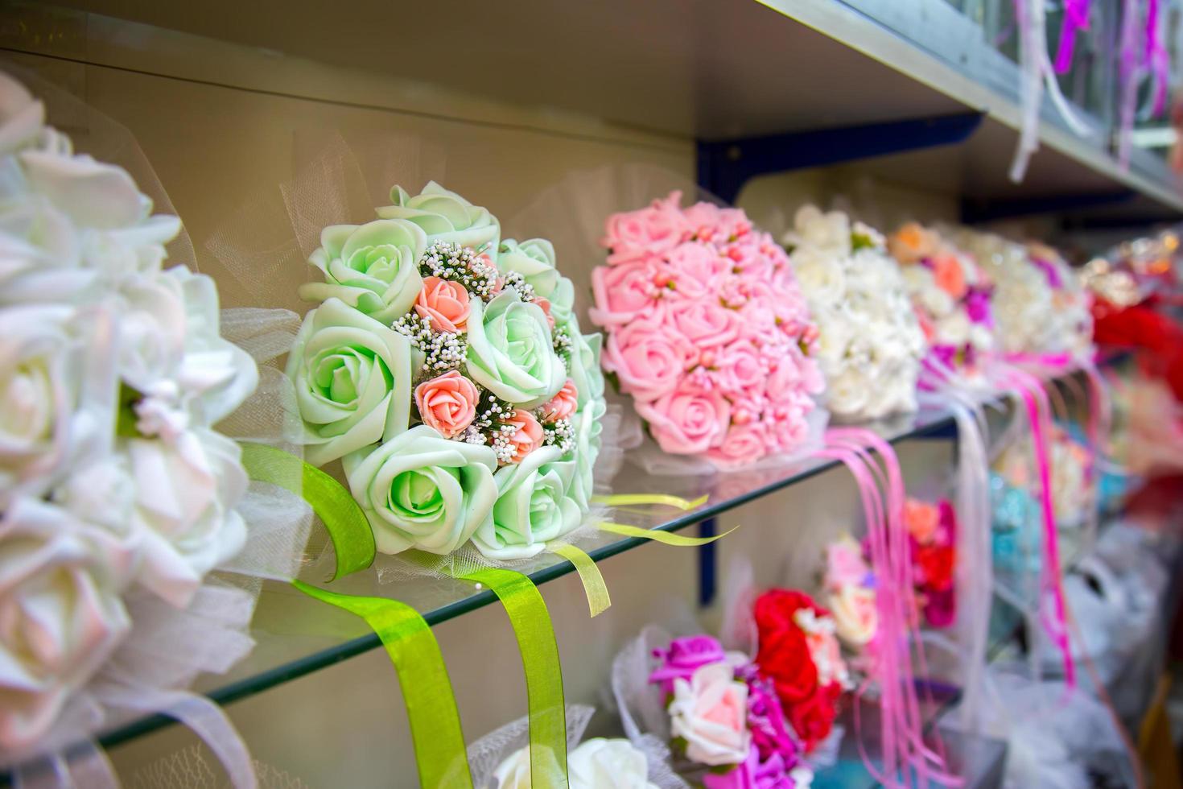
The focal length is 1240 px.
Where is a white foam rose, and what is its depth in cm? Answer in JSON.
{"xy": [186, 509], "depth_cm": 52.9}
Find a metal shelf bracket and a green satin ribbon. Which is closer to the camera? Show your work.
Metal shelf bracket: pixel (821, 148), depth ~ 110.3 cm
Green satin ribbon: pixel (659, 534), depth ~ 72.4 cm
Compare the depths: 72.4 < 110.3
Closer: green satin ribbon
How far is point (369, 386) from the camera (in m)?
0.649
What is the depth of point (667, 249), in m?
0.910
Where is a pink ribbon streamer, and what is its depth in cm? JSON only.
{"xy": [1047, 508], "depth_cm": 137.8}
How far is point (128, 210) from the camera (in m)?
0.554
